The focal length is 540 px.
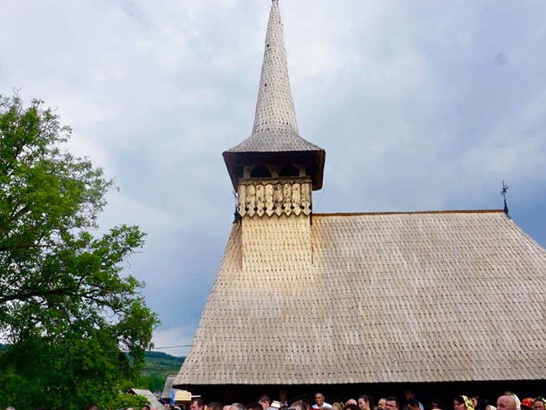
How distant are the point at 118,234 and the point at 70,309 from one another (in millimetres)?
3154

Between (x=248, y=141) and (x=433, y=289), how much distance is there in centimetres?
838

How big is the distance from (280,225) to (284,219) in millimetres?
253

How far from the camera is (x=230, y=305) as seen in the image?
17046mm

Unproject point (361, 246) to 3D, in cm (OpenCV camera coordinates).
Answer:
(327, 154, 1972)

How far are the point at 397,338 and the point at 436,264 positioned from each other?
3.90 metres

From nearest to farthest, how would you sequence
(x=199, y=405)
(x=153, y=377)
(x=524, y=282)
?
(x=199, y=405) → (x=524, y=282) → (x=153, y=377)

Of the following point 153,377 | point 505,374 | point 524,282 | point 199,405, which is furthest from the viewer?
point 153,377

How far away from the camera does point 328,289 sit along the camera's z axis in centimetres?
1777

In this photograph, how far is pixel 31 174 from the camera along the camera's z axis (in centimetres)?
1827

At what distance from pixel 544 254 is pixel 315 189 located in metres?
8.88

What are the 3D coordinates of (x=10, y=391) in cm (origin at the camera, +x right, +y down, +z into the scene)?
(-831, 590, 1693)

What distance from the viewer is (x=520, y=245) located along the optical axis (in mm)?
19489

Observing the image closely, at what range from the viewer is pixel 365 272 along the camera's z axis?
727 inches

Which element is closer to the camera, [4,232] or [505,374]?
[505,374]

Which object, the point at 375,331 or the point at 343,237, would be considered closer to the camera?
the point at 375,331

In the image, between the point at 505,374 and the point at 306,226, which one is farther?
the point at 306,226

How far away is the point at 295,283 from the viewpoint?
17.9m

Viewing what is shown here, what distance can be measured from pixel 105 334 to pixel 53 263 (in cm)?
304

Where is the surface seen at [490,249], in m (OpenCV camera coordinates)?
(7.88, 1.60, 19.33)

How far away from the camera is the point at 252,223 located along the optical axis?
19061 millimetres

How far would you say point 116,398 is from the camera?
18278 mm

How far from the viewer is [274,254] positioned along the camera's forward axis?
1866cm
